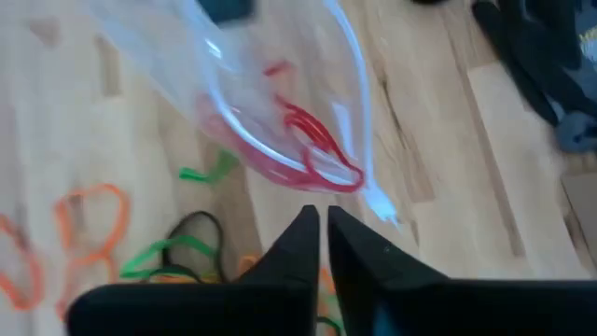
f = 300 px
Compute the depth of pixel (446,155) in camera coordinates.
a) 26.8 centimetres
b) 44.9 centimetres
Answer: a
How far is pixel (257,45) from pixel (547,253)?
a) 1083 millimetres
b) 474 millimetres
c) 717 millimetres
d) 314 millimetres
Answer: d
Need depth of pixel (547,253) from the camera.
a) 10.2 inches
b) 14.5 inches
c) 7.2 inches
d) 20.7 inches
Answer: a
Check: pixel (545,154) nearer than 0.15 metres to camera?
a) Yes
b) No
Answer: b
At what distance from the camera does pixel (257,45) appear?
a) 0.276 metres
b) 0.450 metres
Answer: a
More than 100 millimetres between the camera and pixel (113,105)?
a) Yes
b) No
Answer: a
